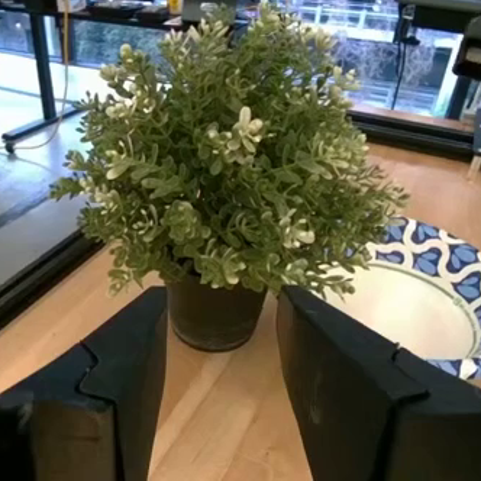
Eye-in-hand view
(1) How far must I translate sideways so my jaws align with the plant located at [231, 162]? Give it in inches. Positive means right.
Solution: 0.5
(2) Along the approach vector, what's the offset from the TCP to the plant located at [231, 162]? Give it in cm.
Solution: 13.0
